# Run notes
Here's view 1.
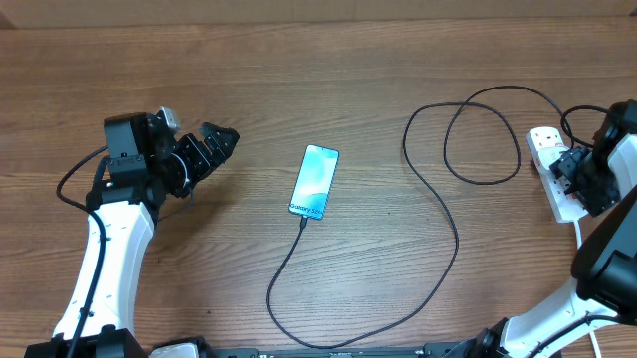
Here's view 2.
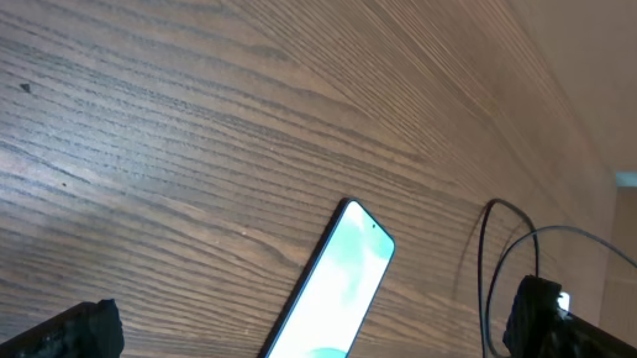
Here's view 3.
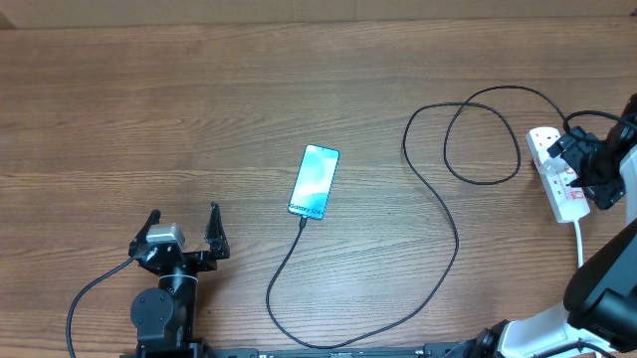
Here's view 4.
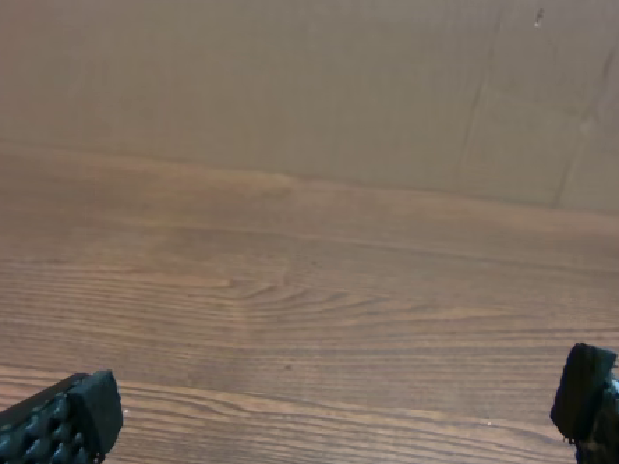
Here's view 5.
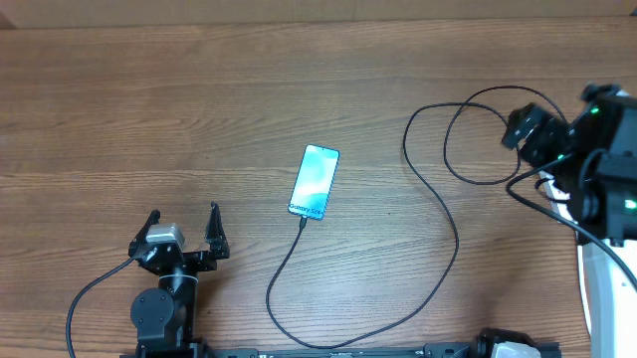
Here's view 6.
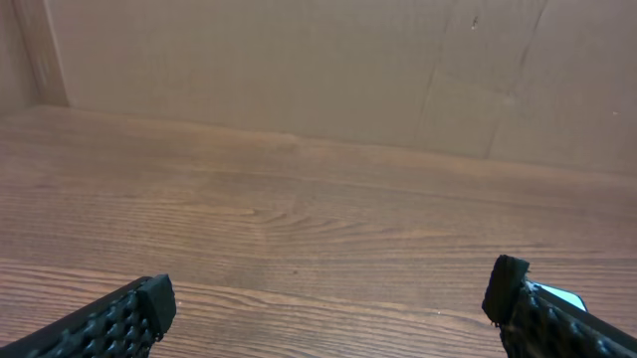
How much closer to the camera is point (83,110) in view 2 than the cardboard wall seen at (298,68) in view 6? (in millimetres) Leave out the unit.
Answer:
372
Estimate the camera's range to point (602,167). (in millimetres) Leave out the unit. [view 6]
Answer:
629
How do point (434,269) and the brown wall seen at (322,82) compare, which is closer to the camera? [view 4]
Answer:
point (434,269)
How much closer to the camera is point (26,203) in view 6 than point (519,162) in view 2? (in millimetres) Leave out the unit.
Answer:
187
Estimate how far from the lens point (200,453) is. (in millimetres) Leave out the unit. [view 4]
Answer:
258
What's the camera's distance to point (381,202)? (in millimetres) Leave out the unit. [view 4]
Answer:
573
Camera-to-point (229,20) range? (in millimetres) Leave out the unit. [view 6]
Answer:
529
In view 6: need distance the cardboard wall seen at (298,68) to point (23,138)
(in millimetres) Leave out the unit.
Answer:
449
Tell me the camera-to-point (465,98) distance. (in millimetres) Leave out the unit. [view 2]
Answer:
449
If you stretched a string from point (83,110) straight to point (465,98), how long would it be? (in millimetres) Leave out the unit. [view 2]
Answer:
383
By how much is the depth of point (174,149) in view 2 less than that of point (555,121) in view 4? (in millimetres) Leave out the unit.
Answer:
343
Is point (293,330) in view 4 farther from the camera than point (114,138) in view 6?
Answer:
no
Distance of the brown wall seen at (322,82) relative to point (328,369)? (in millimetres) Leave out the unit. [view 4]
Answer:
372
